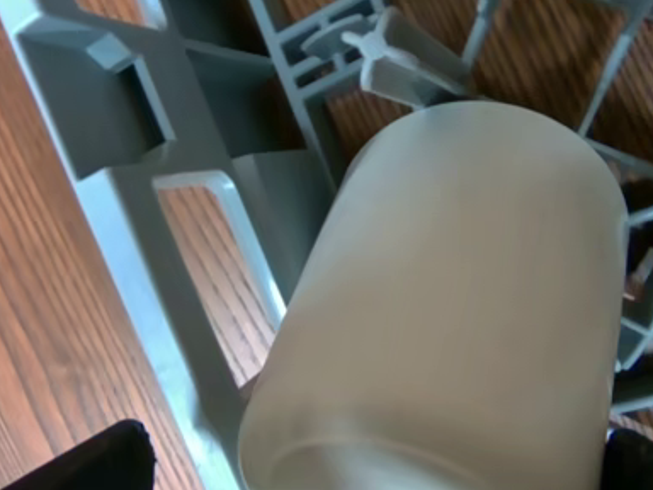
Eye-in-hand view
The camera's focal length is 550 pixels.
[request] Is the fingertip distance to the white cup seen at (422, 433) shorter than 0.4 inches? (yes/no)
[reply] no
